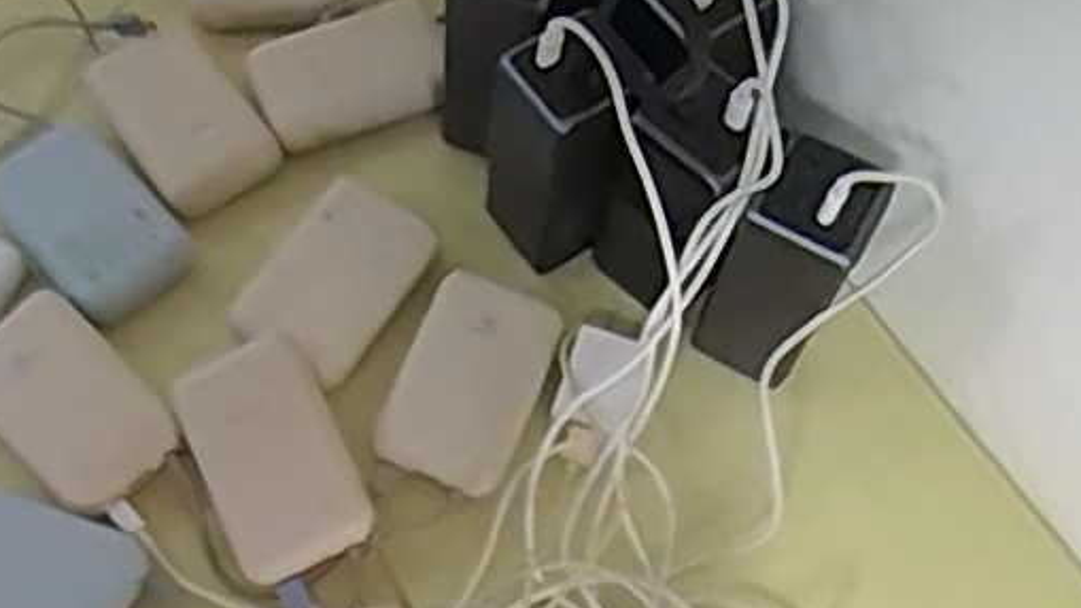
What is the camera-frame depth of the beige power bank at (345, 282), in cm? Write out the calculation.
Opposite edges: (358, 181), (245, 338)
True size across the line of sight ~ 9.3 cm
Size in pixels = sqrt((358 - 245)**2 + (338 - 181)**2) = 193 px
Focal length ~ 1290 px
Distance from the camera = focal length * true size / size in pixels = 1290 * 9.3 / 193 = 62.2 cm
